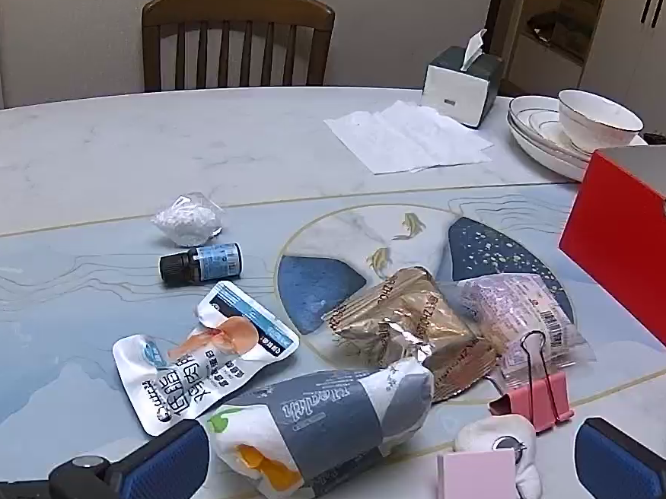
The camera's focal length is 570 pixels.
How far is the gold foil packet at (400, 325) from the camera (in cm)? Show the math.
Real size ~ 9.3 cm
Edge pixels: (369, 288), (458, 392)
Apparent size = sqrt((458 - 369)**2 + (392 - 288)**2) = 137 px
Depth = focal length * real size / apparent size = 570 * 9.3 / 137 = 38.7 cm
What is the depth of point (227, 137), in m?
0.623
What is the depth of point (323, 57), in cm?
128.3
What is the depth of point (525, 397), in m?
0.367
